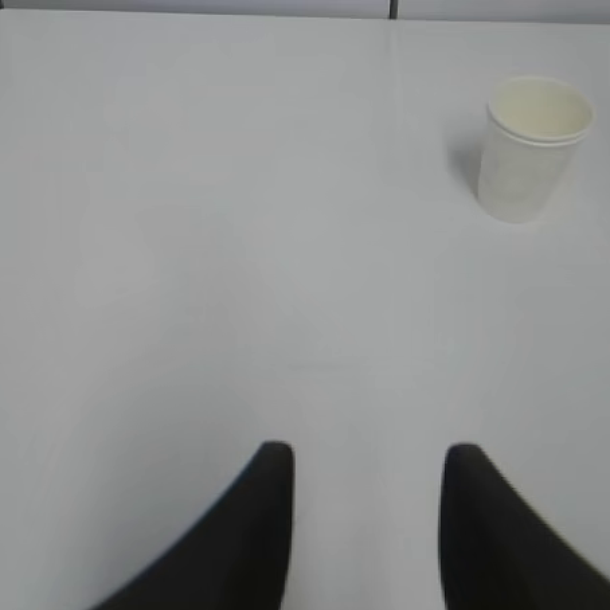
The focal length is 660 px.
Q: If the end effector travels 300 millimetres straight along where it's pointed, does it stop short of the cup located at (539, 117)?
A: Yes
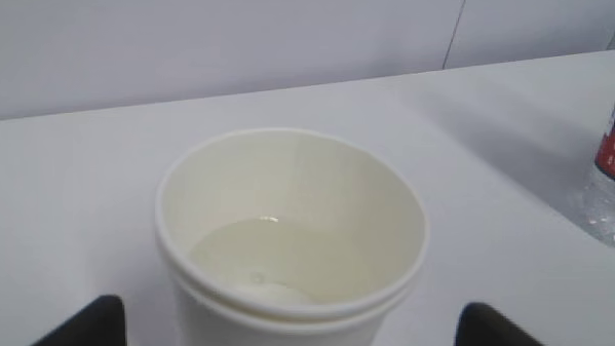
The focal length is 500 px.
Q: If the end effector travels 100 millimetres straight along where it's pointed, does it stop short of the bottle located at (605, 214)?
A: Yes
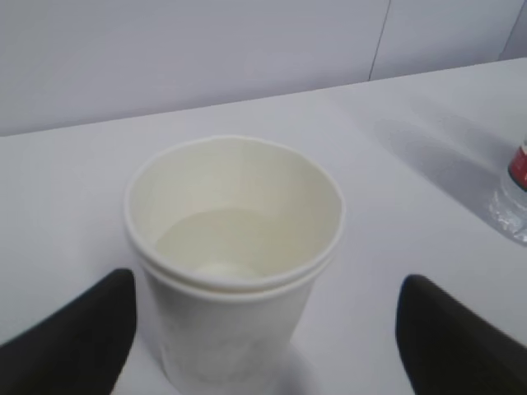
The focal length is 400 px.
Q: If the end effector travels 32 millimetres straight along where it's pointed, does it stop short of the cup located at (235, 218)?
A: Yes
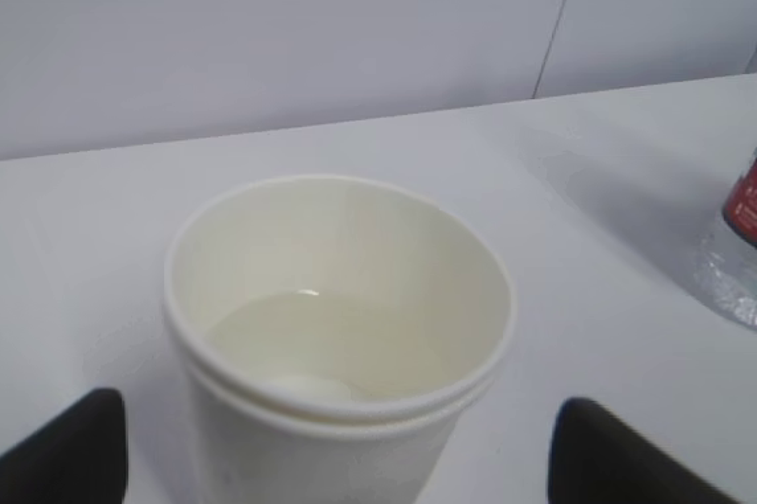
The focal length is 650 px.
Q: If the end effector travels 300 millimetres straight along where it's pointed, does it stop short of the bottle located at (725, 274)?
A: No
